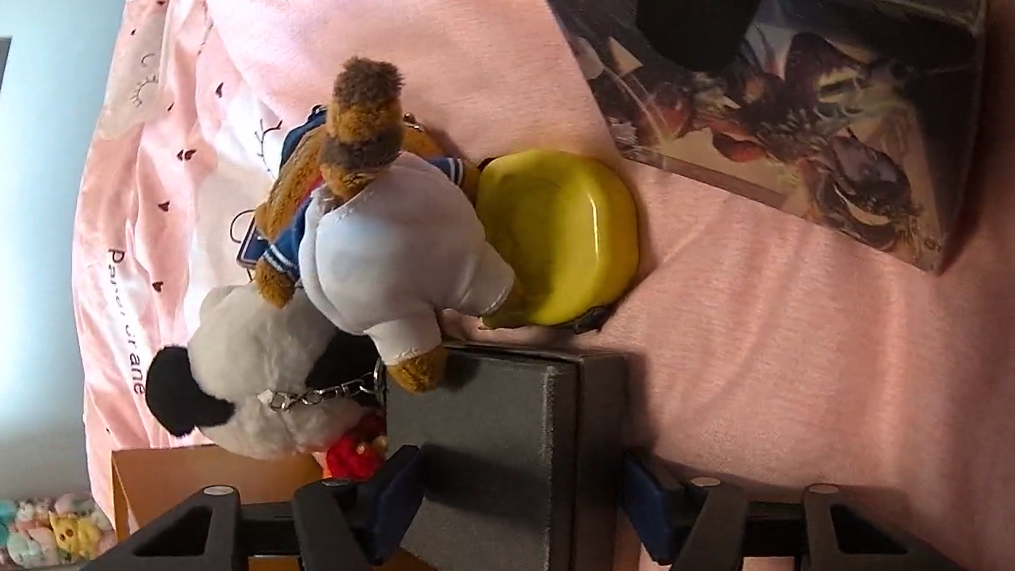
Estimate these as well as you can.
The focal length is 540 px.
Q1. Give an estimate of the distance between the grey box located at (519, 436) and the glossy yellow dish located at (559, 217). (Unit: mm) Tell me briefly.
A1. 54 millimetres or so.

Q2. To pick up the glossy yellow dish located at (559, 217), how wide is it across in mm? Tell me briefly.
A2. Probably around 37 millimetres.

Q3. Along the viewing direction, how far away is the glossy yellow dish located at (559, 217) in mm? Tell me briefly.
A3. The camera is 132 millimetres from the glossy yellow dish located at (559, 217).

